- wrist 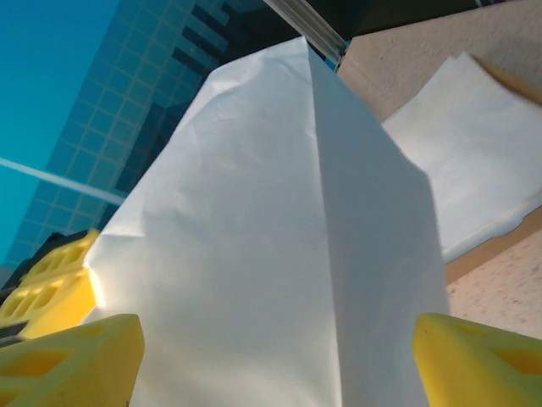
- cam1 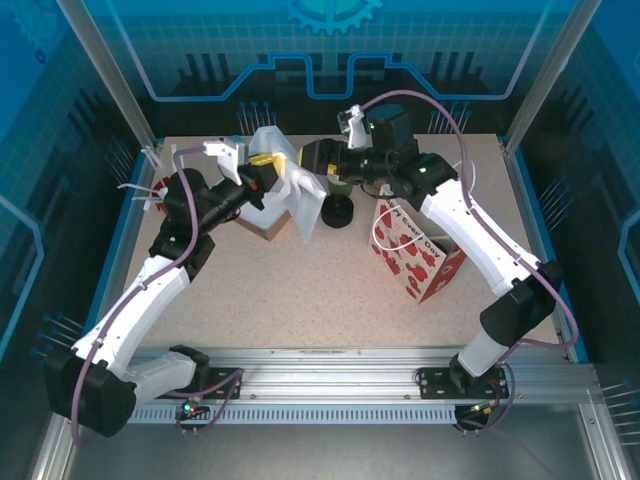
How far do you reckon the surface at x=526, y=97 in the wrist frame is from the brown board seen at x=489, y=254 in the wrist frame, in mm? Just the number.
179

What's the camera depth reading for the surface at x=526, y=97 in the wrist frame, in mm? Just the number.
365

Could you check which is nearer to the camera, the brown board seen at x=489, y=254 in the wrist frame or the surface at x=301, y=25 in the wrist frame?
brown board seen at x=489, y=254 in the wrist frame

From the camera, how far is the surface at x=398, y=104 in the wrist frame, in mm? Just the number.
550

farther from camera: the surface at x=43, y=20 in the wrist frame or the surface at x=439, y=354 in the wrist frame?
surface at x=43, y=20 in the wrist frame

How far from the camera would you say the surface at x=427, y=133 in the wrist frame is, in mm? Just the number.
445

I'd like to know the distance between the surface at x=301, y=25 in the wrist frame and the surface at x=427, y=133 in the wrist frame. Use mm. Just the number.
417

